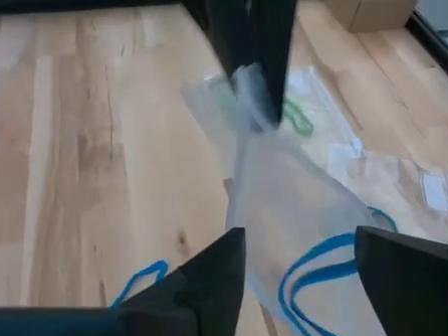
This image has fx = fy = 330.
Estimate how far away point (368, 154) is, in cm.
36.8
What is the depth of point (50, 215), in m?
0.29
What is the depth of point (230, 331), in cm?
8.6
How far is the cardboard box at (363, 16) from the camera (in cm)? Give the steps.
Physical size ≈ 11.7 cm
Edge pixels: (334, 16), (409, 16)
Size in pixels = 409 - 334 = 75 px
Depth = focal length × physical size / size in pixels = 330 × 11.7 / 75 = 51.5 cm
